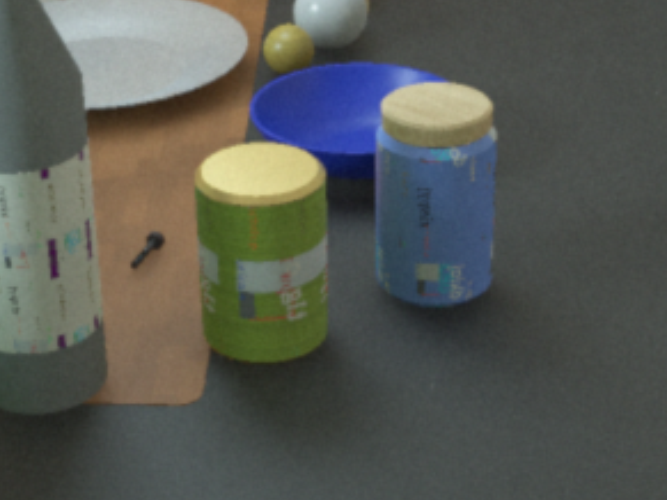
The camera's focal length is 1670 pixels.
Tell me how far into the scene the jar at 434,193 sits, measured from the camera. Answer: As far as I can tell, the jar at 434,193 is 98.2cm from the camera.
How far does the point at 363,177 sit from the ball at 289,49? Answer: The 3D distance between the ball at 289,49 and the point at 363,177 comes to 19.7cm.
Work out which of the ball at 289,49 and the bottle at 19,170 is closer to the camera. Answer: Between the ball at 289,49 and the bottle at 19,170, the one closer to the camera is the bottle.
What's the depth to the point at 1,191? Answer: The camera sees the point at 1,191 at a depth of 85.8cm.
